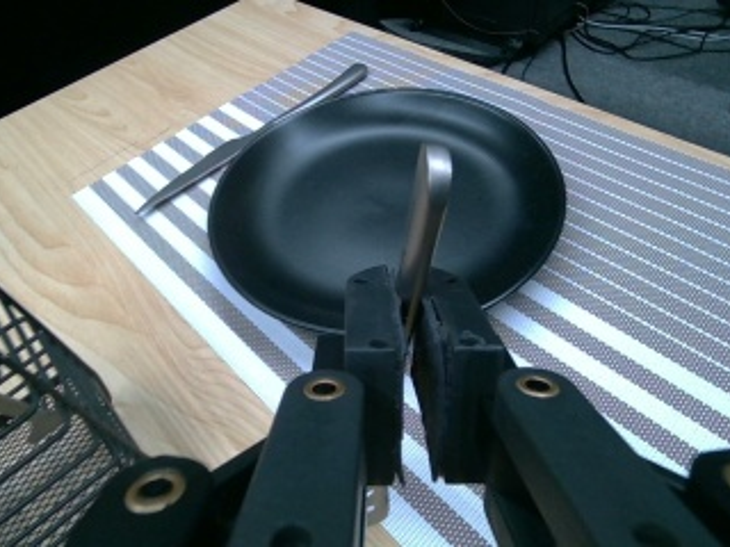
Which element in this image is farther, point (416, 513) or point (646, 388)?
point (646, 388)

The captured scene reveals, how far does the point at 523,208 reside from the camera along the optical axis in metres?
0.294

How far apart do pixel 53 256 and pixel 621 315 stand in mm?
356

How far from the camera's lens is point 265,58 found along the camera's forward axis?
1.546ft

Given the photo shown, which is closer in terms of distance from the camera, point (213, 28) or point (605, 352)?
point (605, 352)

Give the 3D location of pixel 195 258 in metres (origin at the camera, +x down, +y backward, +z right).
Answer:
(-0.010, -0.319, -0.109)

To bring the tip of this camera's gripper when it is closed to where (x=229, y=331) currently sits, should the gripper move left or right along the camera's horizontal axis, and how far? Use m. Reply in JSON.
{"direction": "left", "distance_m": 0.085}

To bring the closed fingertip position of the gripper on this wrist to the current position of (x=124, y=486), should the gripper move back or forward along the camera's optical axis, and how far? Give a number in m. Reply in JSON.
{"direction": "back", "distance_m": 0.057}

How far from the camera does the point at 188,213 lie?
0.347 meters

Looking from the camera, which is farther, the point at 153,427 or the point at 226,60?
the point at 226,60

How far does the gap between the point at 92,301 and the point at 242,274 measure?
0.109 metres

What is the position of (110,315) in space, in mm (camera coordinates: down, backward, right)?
(25, -298, -154)

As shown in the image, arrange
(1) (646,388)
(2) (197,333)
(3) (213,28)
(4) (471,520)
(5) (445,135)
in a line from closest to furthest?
(4) (471,520)
(1) (646,388)
(2) (197,333)
(5) (445,135)
(3) (213,28)

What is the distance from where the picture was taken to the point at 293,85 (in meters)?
0.434

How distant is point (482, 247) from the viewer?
28.5 centimetres

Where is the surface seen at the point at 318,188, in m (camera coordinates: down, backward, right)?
(-0.057, -0.329, -0.031)

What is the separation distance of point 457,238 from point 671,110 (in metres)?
1.417

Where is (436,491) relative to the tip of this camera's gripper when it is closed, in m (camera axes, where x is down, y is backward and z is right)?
(0.088, -0.103, 0.023)

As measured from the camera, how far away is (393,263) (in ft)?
0.938

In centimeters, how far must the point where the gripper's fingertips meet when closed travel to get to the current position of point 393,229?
19.3

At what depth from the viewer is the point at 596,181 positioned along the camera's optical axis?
0.320m

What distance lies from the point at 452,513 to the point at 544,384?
0.164 metres

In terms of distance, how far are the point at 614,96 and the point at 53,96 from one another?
1.457m

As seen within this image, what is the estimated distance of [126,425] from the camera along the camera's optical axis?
0.251 metres

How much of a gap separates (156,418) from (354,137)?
8.73 inches

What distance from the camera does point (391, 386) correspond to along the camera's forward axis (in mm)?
76

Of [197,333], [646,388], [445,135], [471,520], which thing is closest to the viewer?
[471,520]
